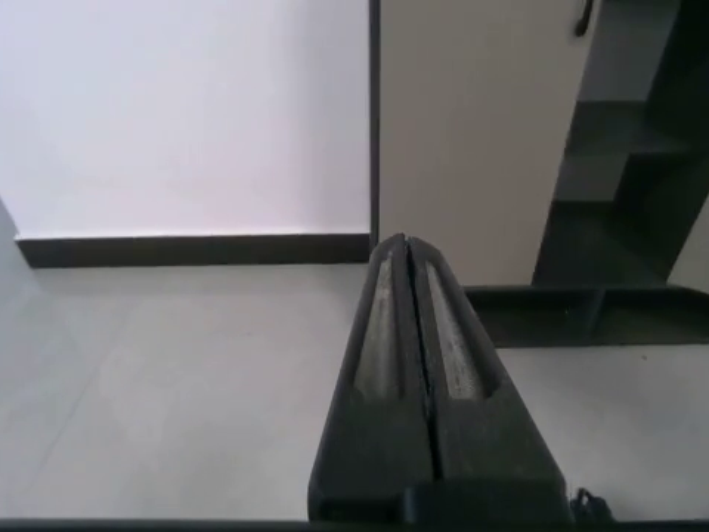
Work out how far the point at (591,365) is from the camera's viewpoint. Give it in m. Approximately 0.674 m.
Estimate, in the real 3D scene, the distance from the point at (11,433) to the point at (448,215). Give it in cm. That's roughly 57.6 cm.
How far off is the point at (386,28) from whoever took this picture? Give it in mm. Somewhere near 445 mm.
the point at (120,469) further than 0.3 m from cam yes
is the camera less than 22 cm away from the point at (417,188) no
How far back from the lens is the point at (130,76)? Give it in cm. Somewhere near 67.0 cm.
